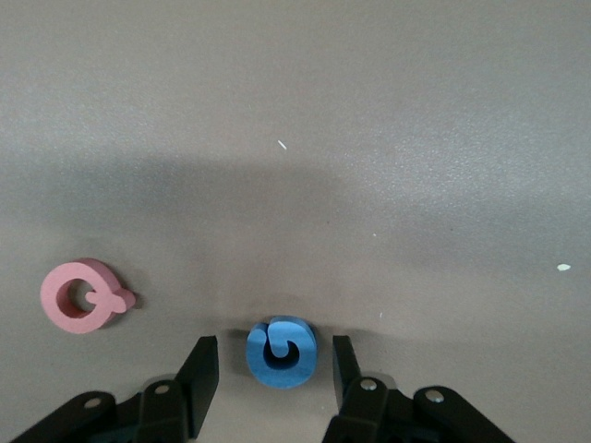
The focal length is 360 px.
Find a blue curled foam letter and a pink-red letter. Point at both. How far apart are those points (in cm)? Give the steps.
Blue curled foam letter: pixel (282, 352), depth ~ 15.6 cm
Pink-red letter: pixel (83, 295), depth ~ 16.5 cm
Difference across the image ~ 9.5 cm
Depth difference = 16.5 - 15.6 = 0.9 cm
Straight-line distance = sqrt(difference across the image**2 + depth difference**2) = sqrt(9.5**2 + 0.9**2) = 9.5 cm
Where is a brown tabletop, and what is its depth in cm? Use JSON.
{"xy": [369, 138], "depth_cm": 15.1}
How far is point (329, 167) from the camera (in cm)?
15.3
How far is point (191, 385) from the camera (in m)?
0.120
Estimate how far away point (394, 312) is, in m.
0.159
